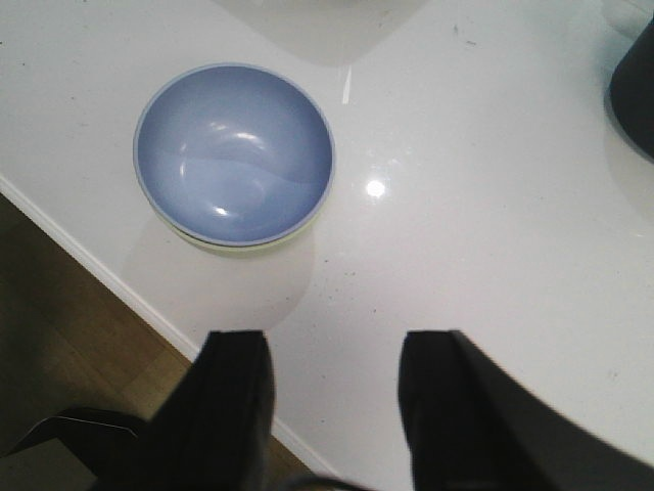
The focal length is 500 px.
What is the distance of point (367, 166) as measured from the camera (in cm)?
43.3

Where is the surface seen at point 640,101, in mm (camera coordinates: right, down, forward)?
(279, -116, 447)

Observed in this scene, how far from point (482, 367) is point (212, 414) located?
0.049m

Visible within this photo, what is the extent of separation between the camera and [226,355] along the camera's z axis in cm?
10.0

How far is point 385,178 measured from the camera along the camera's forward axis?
0.429 m

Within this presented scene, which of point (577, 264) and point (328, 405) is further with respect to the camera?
point (577, 264)

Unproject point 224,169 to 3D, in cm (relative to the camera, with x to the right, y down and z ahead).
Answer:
(-7.8, -5.0, 39.3)

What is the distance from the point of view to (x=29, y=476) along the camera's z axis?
741 millimetres

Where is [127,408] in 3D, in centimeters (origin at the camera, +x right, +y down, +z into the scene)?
(-39.7, 35.4, 102.6)

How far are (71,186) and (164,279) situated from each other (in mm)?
113

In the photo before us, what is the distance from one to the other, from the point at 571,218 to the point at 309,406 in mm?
267

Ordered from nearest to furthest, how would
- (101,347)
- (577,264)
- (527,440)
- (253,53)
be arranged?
1. (527,440)
2. (577,264)
3. (253,53)
4. (101,347)

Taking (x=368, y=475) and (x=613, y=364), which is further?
(x=613, y=364)

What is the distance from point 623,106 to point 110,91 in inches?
18.29

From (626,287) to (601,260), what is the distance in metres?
0.028

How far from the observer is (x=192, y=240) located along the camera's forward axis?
0.331 metres

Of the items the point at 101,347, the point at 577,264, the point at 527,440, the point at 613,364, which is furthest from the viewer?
the point at 101,347

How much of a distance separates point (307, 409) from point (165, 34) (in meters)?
0.366

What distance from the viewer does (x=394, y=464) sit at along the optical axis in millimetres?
332

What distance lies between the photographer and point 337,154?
1.432ft

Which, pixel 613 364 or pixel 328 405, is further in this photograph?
pixel 613 364

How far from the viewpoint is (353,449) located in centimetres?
33.4

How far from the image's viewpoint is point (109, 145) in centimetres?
42.3
